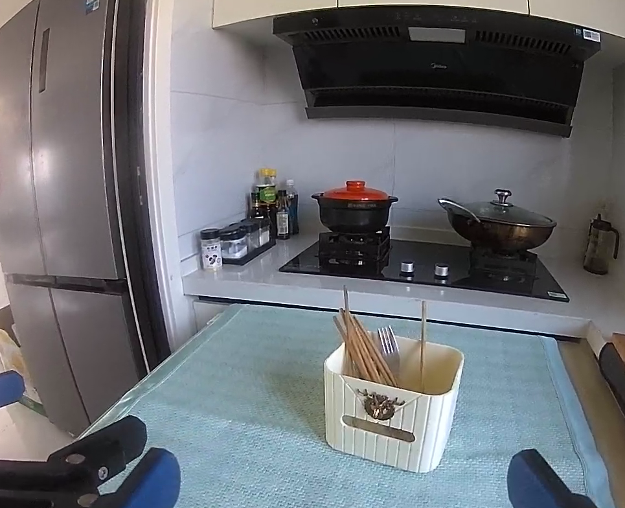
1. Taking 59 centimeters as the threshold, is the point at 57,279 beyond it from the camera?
Yes.
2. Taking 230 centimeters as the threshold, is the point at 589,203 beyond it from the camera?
No.
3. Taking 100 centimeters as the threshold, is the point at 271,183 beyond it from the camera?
Yes.
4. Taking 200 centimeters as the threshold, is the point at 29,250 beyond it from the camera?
No.
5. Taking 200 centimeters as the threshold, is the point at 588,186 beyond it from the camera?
No.
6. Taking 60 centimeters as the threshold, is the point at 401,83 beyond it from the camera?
Yes.
